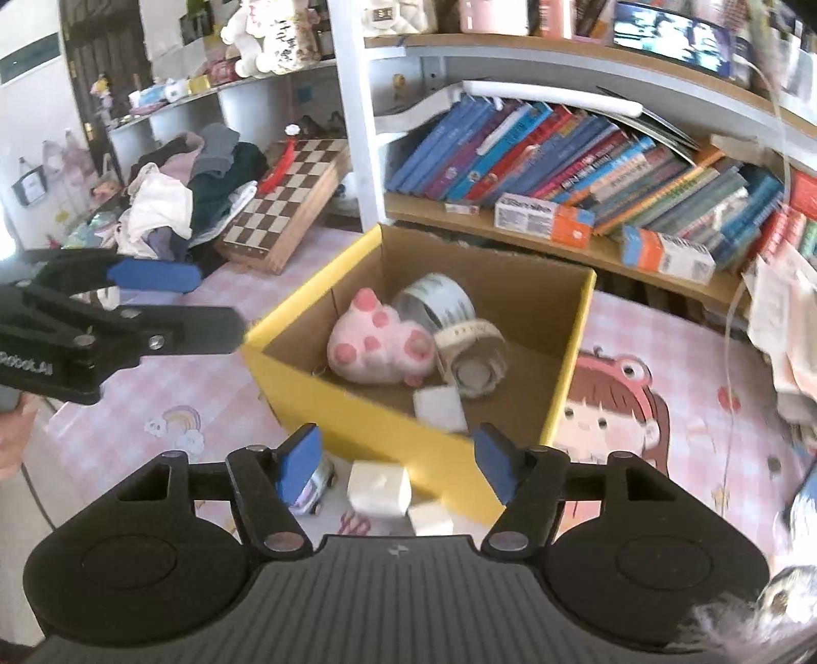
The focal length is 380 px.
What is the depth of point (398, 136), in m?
0.576
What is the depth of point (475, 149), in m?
0.532
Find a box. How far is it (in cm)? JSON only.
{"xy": [534, 298], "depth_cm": 36.1}
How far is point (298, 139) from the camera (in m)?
0.647
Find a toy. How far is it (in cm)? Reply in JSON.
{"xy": [370, 349], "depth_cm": 35.0}
